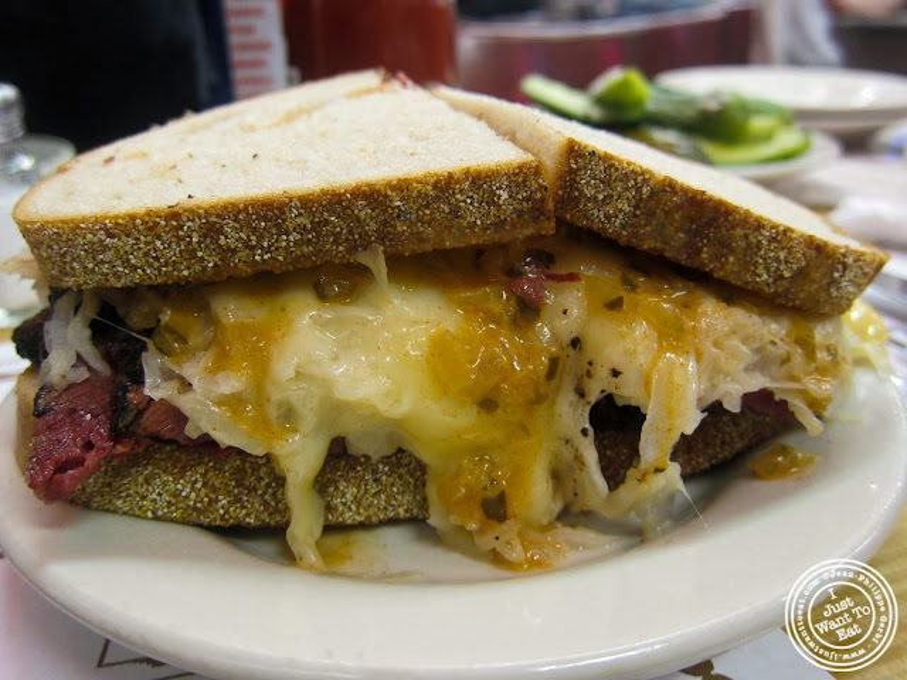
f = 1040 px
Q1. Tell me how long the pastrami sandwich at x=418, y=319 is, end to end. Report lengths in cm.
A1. approx. 14.5 cm

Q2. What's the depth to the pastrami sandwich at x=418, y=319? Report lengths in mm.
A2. approx. 173 mm

